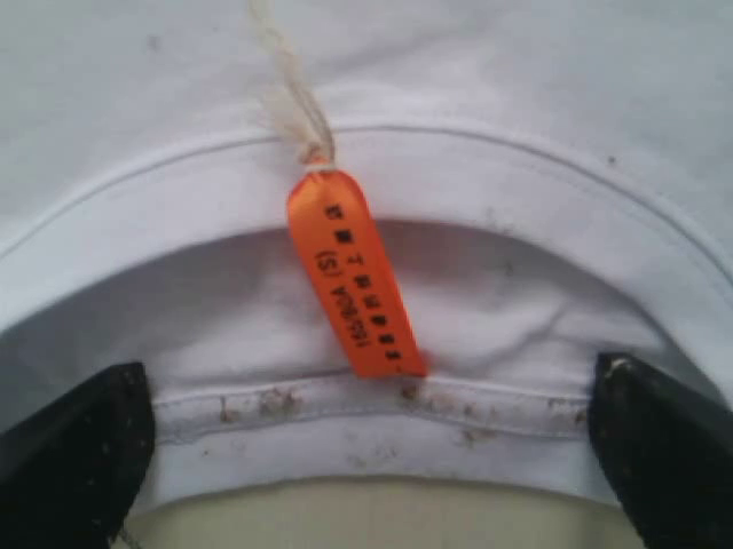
Given the collar at pixel (378, 424) and the orange neck tag at pixel (353, 276), return the one closer to the camera.
Answer: the orange neck tag
Can you tell me whether point (651, 478) or point (127, 317) is closer to the camera?
Answer: point (651, 478)
In this image, is point (388, 84) over 0.3m away from the camera?
Answer: no
i need the depth for point (58, 276)
No need to be exact.
Answer: 0.11m
Compute the depth of point (712, 152) in camera coordinates. No need to be exact.
Answer: 0.12m
